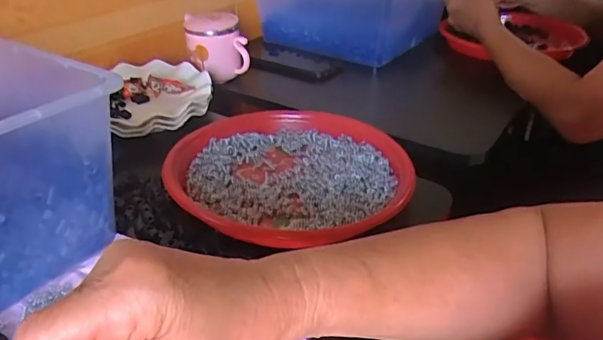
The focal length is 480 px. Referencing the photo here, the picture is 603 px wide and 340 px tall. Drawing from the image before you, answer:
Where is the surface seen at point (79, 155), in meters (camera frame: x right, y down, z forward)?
(-0.161, -0.011, 0.344)

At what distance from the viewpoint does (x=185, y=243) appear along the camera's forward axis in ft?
1.32

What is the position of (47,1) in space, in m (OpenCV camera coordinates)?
(-0.310, -0.205, 0.582)

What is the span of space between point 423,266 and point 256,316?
0.393 feet

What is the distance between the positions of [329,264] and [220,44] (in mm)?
496

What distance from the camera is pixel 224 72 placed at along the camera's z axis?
708 mm

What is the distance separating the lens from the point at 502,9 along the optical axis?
89.0cm

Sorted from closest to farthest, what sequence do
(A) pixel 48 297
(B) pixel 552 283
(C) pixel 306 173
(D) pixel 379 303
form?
1. (D) pixel 379 303
2. (B) pixel 552 283
3. (A) pixel 48 297
4. (C) pixel 306 173

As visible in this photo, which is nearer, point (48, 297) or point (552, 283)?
point (552, 283)

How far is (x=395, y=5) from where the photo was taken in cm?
75.0

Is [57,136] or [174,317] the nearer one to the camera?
[174,317]

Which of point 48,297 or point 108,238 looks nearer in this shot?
point 48,297

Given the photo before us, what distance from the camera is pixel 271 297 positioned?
22.7 cm

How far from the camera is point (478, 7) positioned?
2.745 feet

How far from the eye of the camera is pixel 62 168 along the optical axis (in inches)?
13.26

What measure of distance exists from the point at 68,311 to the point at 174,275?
0.04m

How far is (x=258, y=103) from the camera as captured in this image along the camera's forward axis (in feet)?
2.32

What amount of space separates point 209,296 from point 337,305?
0.248ft

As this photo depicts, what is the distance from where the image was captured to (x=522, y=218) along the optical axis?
0.34 metres

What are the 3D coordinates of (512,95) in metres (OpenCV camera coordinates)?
(0.354, -0.124, 0.820)

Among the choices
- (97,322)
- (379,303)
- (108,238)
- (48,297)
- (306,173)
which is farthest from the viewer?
(306,173)

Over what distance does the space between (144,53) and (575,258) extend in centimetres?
62.3

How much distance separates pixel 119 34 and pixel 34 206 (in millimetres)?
434
